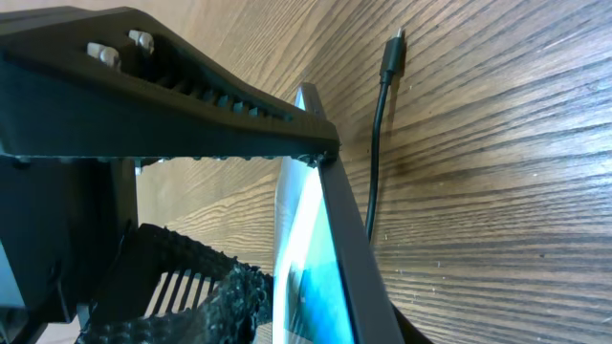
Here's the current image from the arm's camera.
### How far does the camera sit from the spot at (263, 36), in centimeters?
Roughly 32 cm.

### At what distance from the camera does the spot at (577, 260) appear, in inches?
Roughly 4 in.

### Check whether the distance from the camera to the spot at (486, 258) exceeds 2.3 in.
Yes.

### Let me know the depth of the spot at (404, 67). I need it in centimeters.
Roughly 18 cm.

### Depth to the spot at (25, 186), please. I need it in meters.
Roughly 0.07 m.

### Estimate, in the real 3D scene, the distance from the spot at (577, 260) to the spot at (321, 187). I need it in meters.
Roughly 0.11 m.

